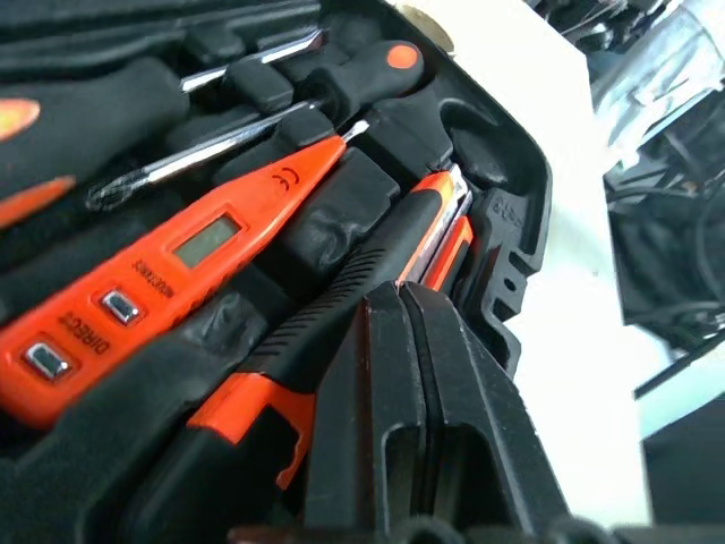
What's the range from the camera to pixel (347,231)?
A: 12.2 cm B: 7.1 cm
A

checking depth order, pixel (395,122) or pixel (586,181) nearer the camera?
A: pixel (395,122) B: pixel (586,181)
A

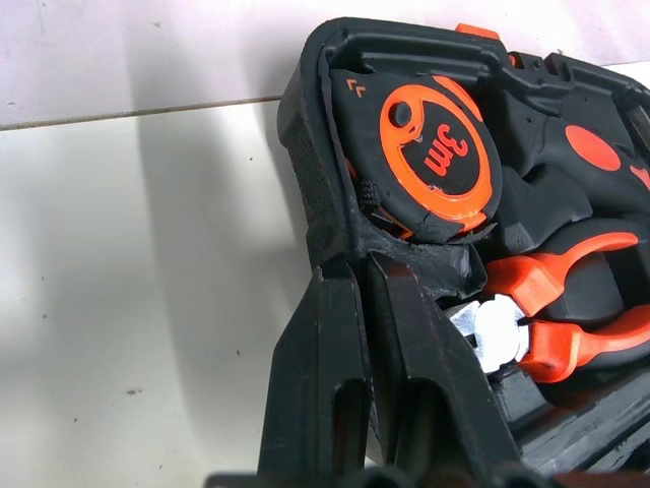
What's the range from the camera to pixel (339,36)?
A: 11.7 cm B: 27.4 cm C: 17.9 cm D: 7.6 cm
A

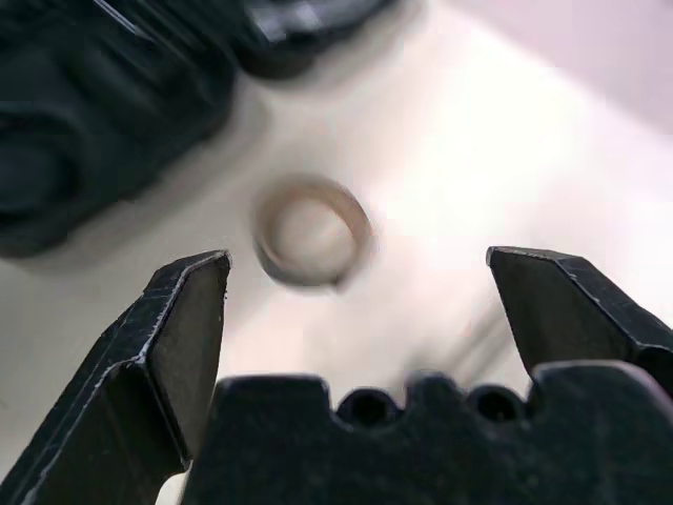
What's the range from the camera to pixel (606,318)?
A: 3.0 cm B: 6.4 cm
B

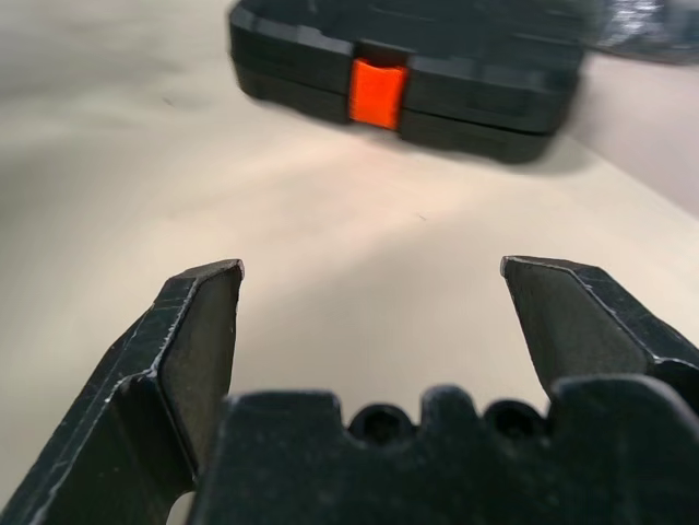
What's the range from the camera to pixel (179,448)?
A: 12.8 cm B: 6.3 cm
B

